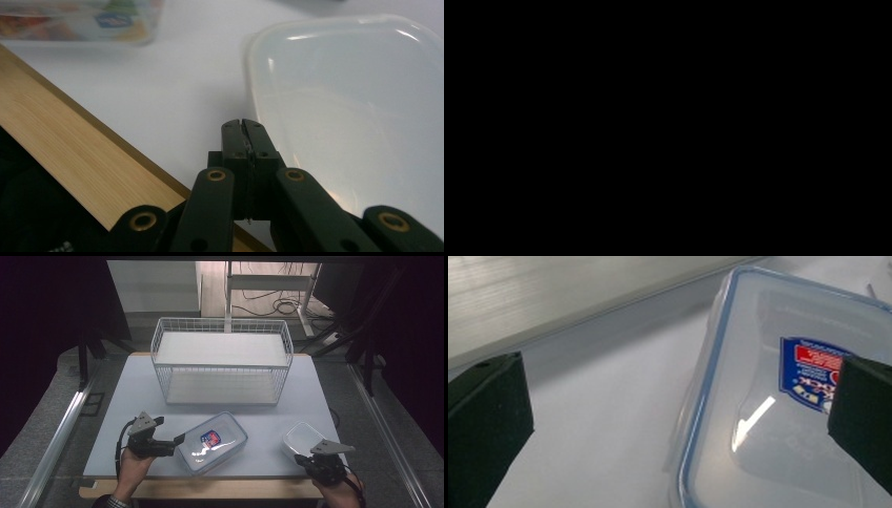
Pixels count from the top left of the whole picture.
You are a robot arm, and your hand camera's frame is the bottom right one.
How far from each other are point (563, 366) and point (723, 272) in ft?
0.69

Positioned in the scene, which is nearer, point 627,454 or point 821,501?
point 821,501

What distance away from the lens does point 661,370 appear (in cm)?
25.6

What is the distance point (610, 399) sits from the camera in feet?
0.75

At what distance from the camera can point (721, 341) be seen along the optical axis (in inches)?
7.27

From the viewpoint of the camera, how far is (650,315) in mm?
295

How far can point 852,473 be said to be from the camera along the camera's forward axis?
14.5 cm

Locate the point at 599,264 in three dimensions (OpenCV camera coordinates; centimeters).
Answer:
(-6.6, -10.9, 30.8)

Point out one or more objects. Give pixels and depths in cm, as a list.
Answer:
- pale board (562, 277): 28.5 cm
- label (807, 371): 17.9 cm

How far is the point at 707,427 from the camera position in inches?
5.77

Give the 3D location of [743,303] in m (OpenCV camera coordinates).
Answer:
(0.046, -0.049, 0.211)

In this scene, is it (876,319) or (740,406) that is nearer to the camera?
(740,406)

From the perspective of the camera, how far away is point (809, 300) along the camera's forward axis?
223 mm

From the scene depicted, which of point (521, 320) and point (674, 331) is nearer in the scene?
point (521, 320)

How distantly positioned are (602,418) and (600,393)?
21mm

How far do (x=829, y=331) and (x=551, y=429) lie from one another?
180 millimetres

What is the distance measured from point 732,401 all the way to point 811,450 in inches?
1.56

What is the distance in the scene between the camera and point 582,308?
0.866ft
